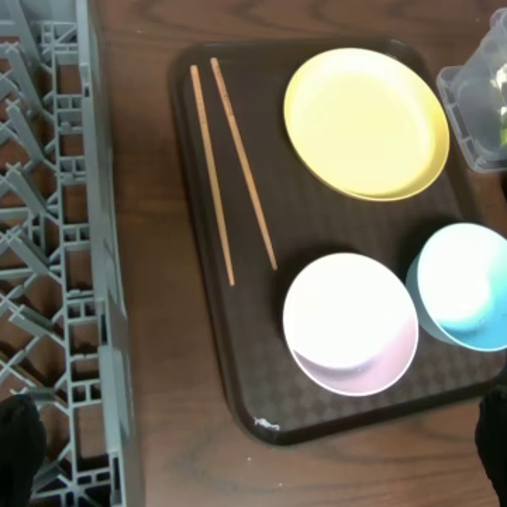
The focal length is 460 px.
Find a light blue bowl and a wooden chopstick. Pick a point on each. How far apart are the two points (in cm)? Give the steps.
Light blue bowl: pixel (469, 283), depth ≈ 45.8 cm
Wooden chopstick: pixel (216, 68), depth ≈ 48.5 cm
Gap in the image plane ≈ 34.3 cm
Depth gap = 48.5 − 45.8 = 2.7 cm
Total distance = √(gap in the image plane² + depth gap²) = √(34.3² + 2.7²) = 34.4 cm
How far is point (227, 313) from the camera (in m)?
0.413
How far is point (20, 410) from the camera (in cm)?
9.8
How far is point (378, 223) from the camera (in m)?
0.469
